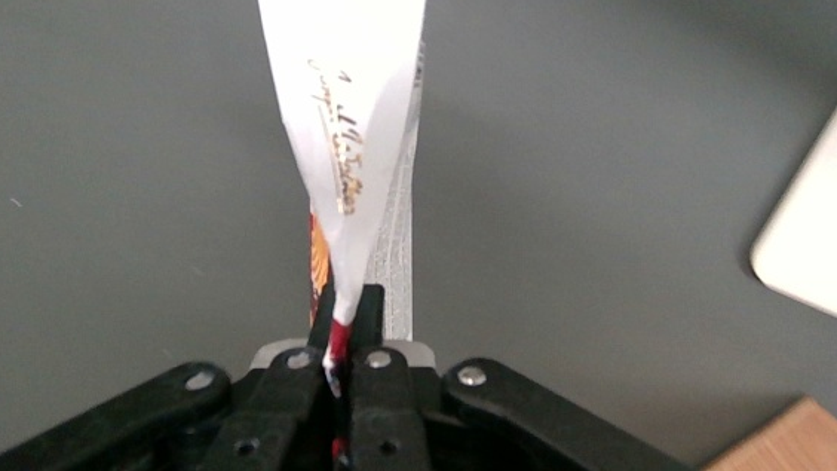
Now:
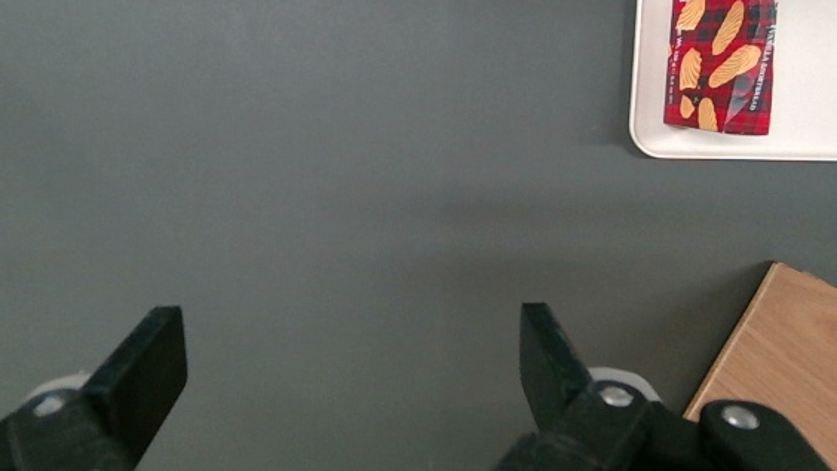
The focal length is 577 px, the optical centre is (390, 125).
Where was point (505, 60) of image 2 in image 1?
[680, 154]
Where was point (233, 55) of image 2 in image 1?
[457, 55]
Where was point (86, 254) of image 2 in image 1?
[245, 174]
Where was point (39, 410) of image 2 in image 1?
on the gripper
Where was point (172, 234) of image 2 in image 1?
hidden
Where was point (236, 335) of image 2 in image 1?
hidden
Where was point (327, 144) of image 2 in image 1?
[501, 164]
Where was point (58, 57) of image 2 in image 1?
out of view
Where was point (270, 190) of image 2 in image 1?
[434, 183]
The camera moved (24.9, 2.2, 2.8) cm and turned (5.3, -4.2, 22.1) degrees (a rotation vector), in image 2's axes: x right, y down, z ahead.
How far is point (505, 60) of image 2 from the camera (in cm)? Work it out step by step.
Same point in image 1: (680, 154)
Lens distortion: small
With the camera's turn undone = (680, 154) rotated by (-5.3, 4.2, -22.1) degrees = (733, 84)
Disparity in x = 733 - 505 = 228 px
Pixels from centre = 733 - 390 = 343 px
Depth = (focal length · move right - pixels from centre · move ahead) / disparity = (577 · 24.9 - 343 · 2.8) / 228 = (14367.3 - 960.4) / 228 = 13406.9 / 228 = 58.8 cm
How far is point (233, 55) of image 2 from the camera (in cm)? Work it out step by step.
Same point in image 1: (457, 55)
Lens distortion: small
With the camera's turn undone = (457, 55) rotated by (-5.3, 4.2, -22.1) degrees = (477, 79)
Disparity in x = 477 - 233 = 244 px
Pixels from centre = 477 - 390 = 87 px
Depth = (focal length · move right - pixels from centre · move ahead) / disparity = (577 · 24.9 - 87 · 2.8) / 244 = (14367.3 - 243.6) / 244 = 14123.7 / 244 = 57.9 cm
